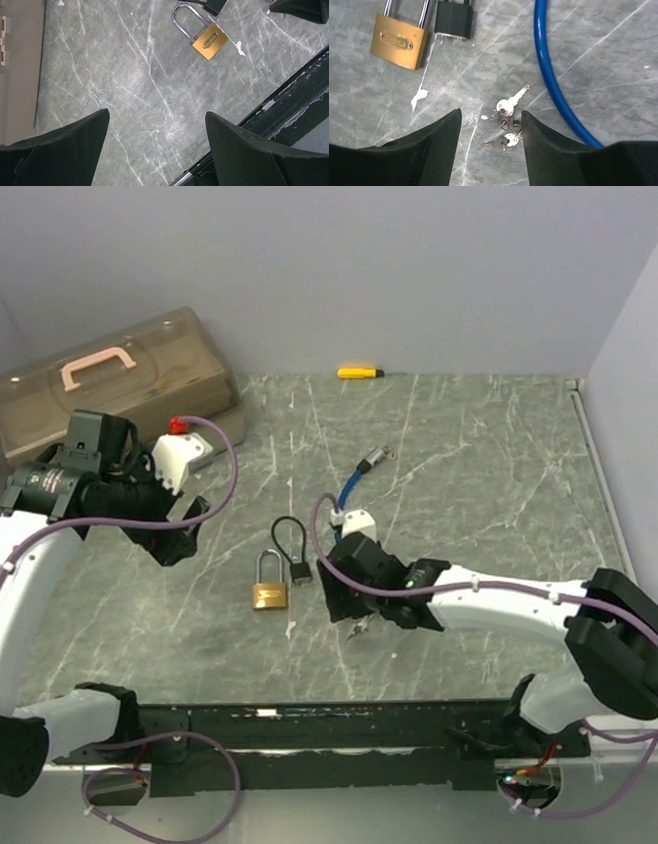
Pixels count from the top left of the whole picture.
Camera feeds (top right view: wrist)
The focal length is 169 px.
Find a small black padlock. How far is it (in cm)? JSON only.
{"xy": [453, 19], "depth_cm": 16.1}
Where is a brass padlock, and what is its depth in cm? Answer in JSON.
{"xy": [398, 40], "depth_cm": 17.7}
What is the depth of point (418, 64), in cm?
18.5
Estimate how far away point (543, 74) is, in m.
0.17
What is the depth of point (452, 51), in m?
0.19
